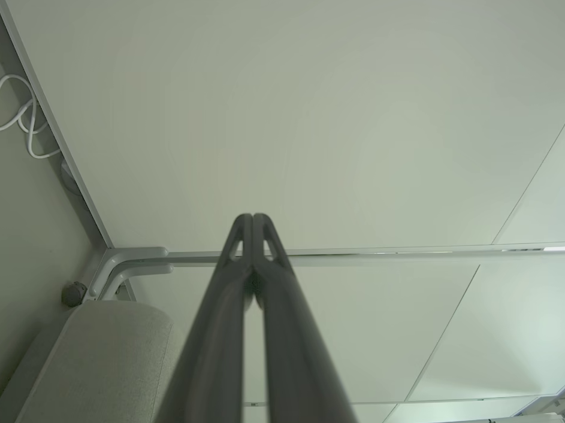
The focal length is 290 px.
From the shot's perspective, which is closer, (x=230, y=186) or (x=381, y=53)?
(x=381, y=53)

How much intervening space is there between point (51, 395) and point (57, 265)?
0.328 metres

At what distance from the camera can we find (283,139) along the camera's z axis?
26.67 inches

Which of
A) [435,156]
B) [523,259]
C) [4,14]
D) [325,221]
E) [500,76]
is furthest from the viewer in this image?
[523,259]

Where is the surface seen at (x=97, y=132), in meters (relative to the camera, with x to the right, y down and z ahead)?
(-0.422, -0.181, 0.632)

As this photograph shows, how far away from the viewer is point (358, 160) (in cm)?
72.5

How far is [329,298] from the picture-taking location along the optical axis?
1059 mm

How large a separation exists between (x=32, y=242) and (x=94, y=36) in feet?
1.569

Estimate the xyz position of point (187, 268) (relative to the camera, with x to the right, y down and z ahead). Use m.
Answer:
(-0.305, 0.186, 0.940)

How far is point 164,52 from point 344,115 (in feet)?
1.293

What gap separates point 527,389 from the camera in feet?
5.372

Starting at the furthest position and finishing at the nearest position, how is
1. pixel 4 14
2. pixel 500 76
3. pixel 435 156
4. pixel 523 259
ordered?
pixel 523 259
pixel 435 156
pixel 500 76
pixel 4 14

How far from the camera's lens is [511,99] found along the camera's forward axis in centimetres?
64.9

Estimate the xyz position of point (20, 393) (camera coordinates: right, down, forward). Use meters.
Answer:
(-0.502, 0.353, 0.512)

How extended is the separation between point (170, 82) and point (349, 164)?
448 millimetres

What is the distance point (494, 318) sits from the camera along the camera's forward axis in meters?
1.163

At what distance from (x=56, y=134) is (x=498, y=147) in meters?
1.048

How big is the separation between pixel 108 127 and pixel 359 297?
933 millimetres

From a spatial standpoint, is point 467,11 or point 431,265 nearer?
point 467,11

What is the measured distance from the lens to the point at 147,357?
568 millimetres

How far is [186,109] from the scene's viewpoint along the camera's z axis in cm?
61.5

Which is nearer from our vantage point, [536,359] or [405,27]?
[405,27]

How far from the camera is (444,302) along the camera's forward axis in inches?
43.12
